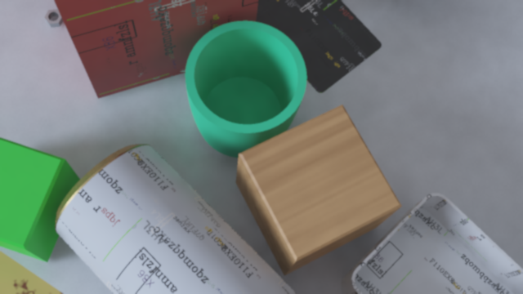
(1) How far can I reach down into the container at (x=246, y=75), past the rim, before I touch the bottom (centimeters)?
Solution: 6 centimeters
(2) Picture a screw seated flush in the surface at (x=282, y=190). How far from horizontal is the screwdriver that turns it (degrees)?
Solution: 90 degrees
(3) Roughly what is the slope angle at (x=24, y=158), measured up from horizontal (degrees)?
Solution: 0 degrees
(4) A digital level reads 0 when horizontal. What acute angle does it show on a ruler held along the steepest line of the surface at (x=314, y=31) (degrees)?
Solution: 0 degrees
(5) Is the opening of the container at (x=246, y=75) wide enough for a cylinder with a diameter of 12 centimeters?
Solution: Nope
